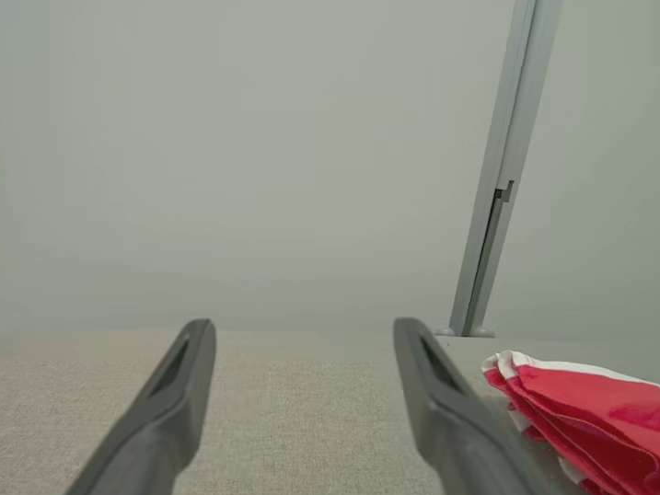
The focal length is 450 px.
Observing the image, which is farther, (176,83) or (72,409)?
(176,83)

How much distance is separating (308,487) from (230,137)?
538mm

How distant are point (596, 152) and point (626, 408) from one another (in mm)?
585

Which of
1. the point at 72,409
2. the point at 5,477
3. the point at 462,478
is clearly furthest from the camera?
the point at 72,409

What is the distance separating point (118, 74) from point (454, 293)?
62.3 centimetres

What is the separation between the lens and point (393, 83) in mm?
689

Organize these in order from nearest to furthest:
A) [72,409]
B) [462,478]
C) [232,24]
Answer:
[462,478], [72,409], [232,24]

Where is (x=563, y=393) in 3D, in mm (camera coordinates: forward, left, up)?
(293, -155, -97)

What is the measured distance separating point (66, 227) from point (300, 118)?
1.301ft

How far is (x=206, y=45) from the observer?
647mm

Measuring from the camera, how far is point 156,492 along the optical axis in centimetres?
6.3

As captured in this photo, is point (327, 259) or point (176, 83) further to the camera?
point (327, 259)

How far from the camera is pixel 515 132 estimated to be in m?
0.73

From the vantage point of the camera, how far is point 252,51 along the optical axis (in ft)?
2.15

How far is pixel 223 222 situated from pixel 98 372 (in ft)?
1.21

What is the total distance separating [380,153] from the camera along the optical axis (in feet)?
2.35

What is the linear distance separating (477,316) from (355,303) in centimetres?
23.0

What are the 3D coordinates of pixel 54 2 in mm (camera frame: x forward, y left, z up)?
(608, 363, 324)

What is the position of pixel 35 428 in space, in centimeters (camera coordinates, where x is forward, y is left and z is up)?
(30.2, 21.3, -13.0)

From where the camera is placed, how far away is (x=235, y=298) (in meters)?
0.75

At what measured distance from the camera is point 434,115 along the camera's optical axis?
70.8 centimetres

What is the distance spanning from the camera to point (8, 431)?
11.69 inches

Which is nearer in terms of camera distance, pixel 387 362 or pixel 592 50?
pixel 387 362
